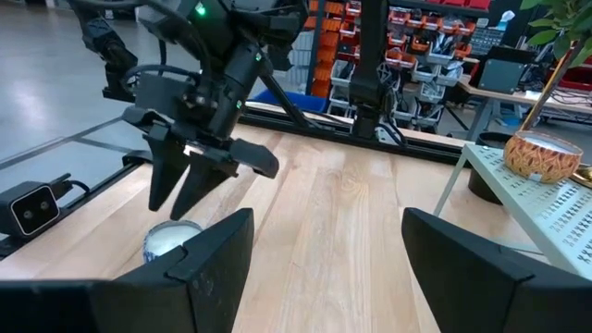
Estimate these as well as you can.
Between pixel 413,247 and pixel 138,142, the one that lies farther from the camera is pixel 138,142.
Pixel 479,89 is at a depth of 2.04 meters.
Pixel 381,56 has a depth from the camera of 0.57 meters.
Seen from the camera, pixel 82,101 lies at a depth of 2.90 meters.
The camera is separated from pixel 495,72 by 1.97 meters.
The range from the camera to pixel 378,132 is 0.69 meters.
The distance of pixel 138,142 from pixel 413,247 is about 2.59 meters.
